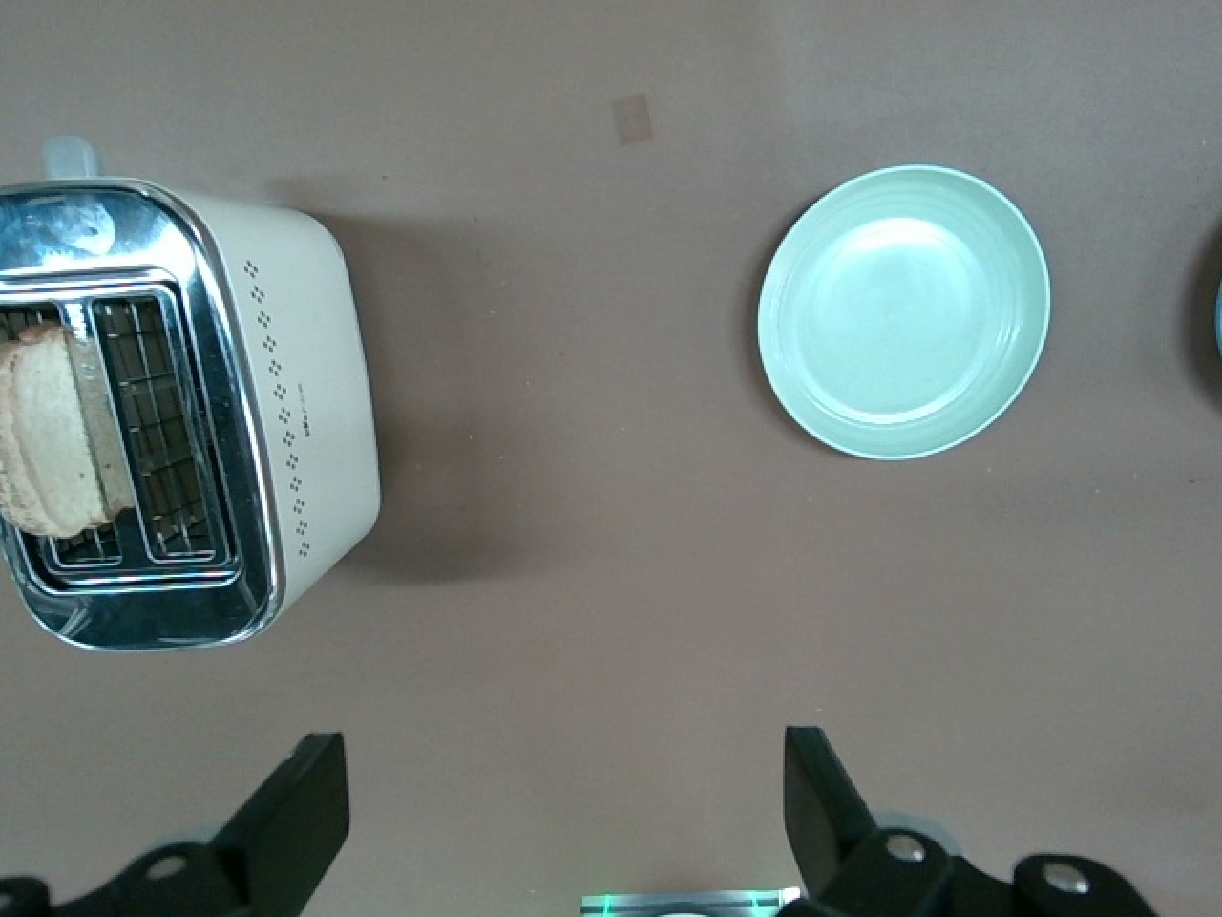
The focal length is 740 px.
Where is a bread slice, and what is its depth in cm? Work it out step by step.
Location: (48, 434)
Edges: (66, 329), (66, 537)
Apparent size = 537 − 329 = 208 px
Actual size ≈ 10.3 cm
Depth = focal length × actual size ÷ apparent size = 740 × 10.3 ÷ 208 = 36.6 cm
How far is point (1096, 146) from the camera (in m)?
0.49
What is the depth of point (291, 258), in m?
0.43
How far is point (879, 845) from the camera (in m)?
0.11
